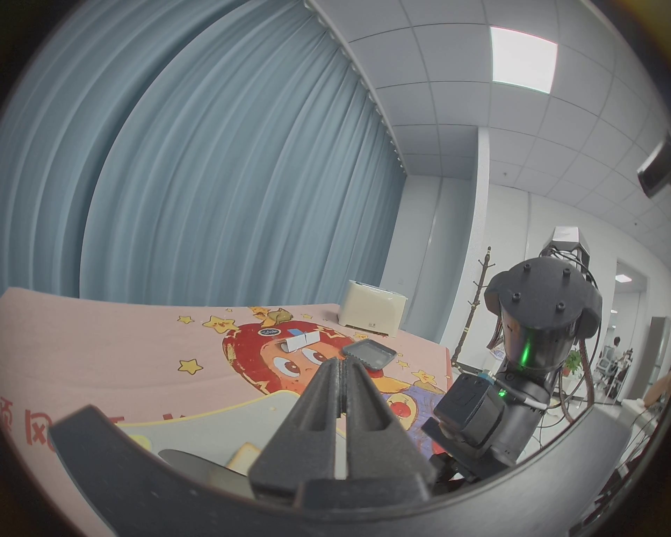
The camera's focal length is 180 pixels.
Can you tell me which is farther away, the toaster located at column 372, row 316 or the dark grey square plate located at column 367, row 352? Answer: toaster
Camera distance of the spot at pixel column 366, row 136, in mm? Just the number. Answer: 1713
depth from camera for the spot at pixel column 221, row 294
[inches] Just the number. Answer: 37
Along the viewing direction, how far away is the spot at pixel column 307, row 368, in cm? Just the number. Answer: 32
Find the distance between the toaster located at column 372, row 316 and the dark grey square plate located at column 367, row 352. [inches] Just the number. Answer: 8
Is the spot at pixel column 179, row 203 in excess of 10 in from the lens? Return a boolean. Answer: true
